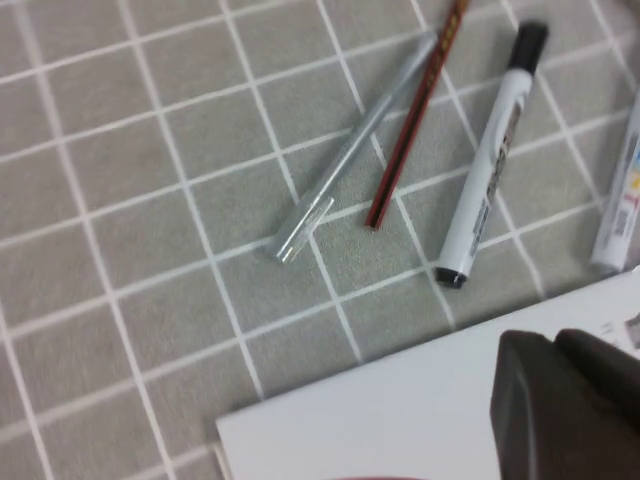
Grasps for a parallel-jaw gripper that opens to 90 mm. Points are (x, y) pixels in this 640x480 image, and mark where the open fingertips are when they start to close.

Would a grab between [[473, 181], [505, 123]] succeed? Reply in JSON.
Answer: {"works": false, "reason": "too_narrow"}

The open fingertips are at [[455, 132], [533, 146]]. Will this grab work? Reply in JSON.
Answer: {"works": true}

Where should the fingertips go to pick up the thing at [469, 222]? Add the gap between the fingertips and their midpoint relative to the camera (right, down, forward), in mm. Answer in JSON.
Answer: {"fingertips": [[455, 139], [523, 164]], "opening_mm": 37, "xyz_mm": [90, -50, 312]}

